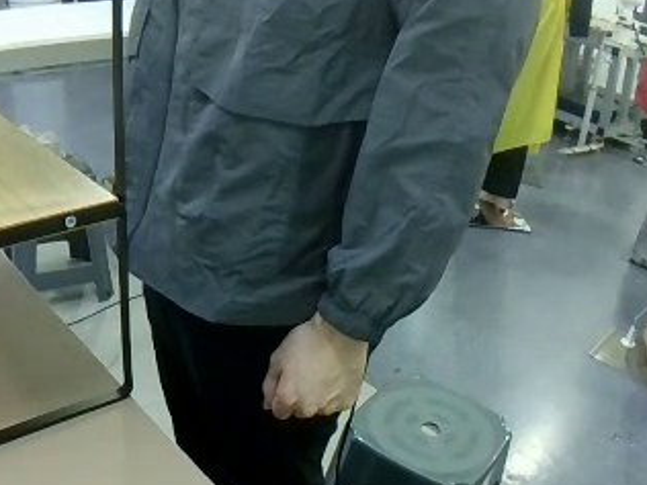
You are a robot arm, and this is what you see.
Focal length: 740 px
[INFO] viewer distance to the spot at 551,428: 199.8 centimetres
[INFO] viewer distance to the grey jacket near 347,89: 60.3 centimetres
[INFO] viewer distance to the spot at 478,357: 227.4 centimetres
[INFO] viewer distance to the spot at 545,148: 459.6 centimetres
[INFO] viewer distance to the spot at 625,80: 486.6 centimetres
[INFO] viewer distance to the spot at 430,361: 222.3 centimetres
